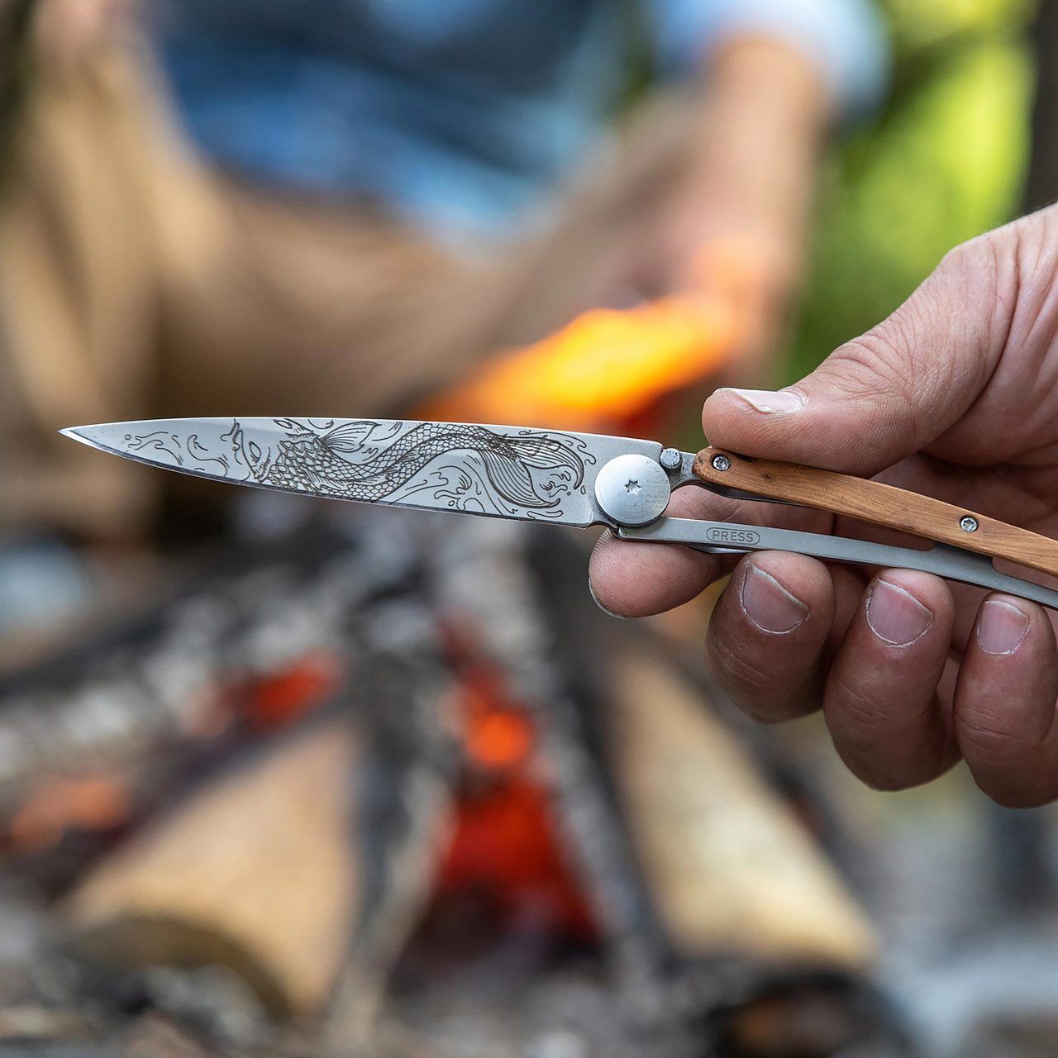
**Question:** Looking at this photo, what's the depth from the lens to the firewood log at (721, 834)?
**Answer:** Roughly 93.8 centimetres from the viewpoint.

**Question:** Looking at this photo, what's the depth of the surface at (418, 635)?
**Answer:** Roughly 100.6 centimetres from the viewpoint.

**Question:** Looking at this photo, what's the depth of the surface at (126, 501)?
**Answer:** Roughly 132.8 centimetres from the viewpoint.

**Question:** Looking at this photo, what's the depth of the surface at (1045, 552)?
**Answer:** Roughly 69.7 centimetres from the viewpoint.

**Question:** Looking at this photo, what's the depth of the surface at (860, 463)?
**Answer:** Roughly 71.3 centimetres from the viewpoint.

